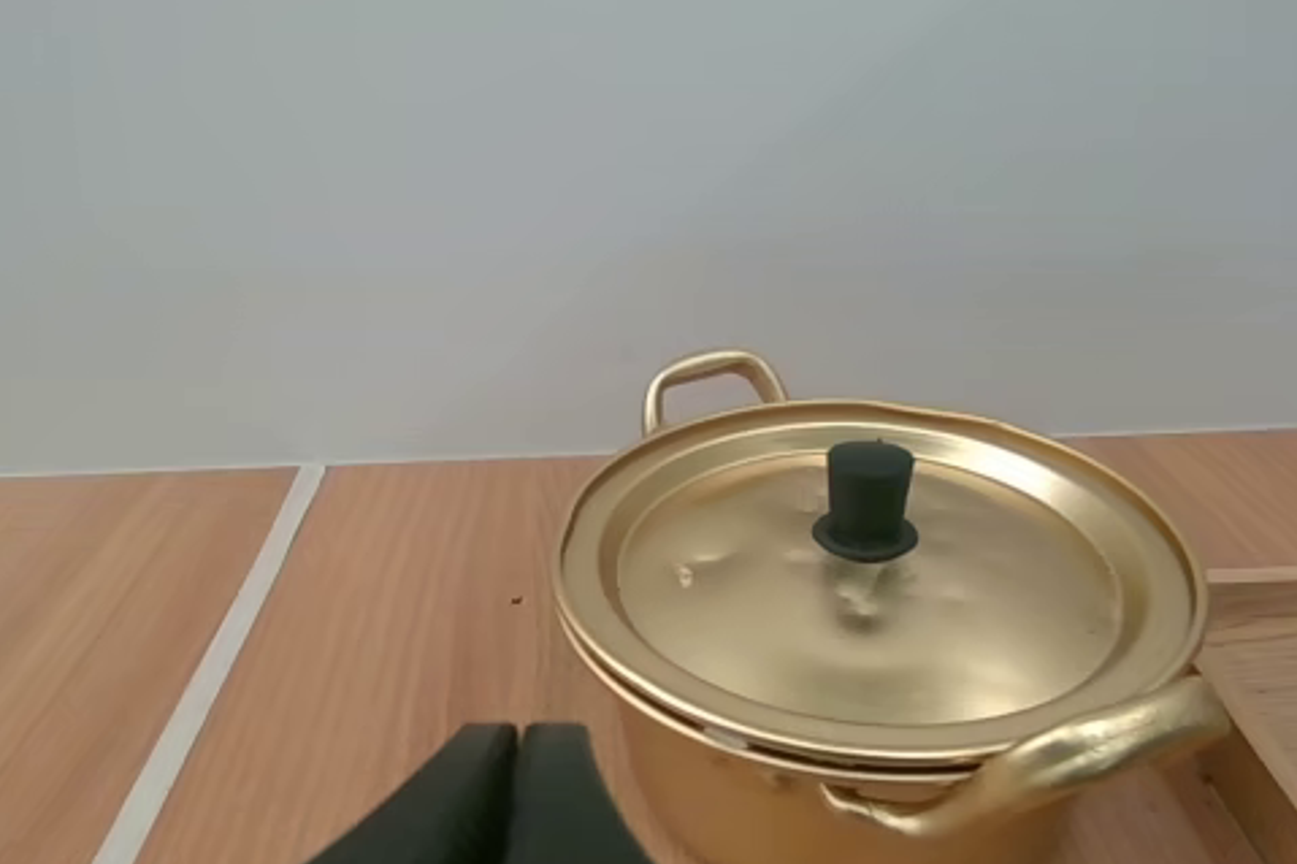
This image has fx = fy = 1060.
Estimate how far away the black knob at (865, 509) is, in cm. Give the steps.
Real span ≈ 3.1 cm
Opposite edges: (865, 442), (865, 562)
Apparent span = 562 - 442 = 120 px
Distance = focal length · real span / apparent span = 1060 · 3.1 / 120 = 27.4 cm
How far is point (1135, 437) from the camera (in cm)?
49.3
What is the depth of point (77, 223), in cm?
44.3
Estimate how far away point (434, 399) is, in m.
0.49
